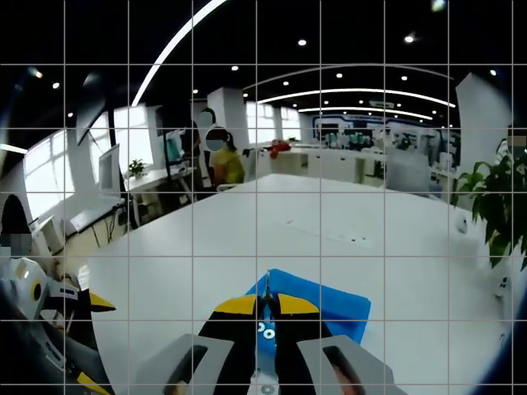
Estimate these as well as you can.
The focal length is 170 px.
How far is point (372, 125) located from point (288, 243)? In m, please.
A straight line from point (372, 125) to point (288, 243) would be 6.312 m long.
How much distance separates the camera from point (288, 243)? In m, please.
Point (288, 243) sits 0.429 m from the camera.
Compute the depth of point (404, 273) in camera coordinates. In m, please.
The distance between the camera and point (404, 273) comes out to 0.264 m.
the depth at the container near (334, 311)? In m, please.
Along the camera's viewing axis, the container near (334, 311) is 0.220 m out.
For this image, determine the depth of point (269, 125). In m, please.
From where the picture was taken, point (269, 125) is about 5.524 m away.
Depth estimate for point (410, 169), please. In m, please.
Measured from the camera, point (410, 169) is 1.065 m away.
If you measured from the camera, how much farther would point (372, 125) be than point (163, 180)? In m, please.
Along the depth axis, point (372, 125) lies beyond point (163, 180) by 2.880 m.
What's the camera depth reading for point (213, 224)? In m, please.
Point (213, 224) has a depth from the camera of 0.554 m.
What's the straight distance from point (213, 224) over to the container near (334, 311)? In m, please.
The distance separating point (213, 224) and the container near (334, 311) is roughly 0.447 m.
